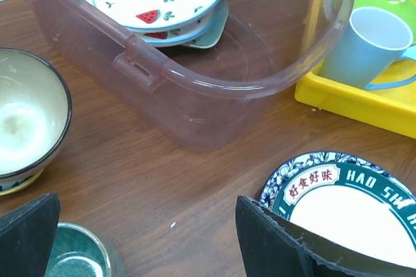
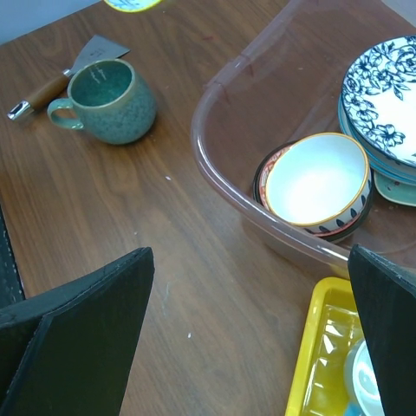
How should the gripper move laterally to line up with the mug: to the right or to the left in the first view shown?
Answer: right
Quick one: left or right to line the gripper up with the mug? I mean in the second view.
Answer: left
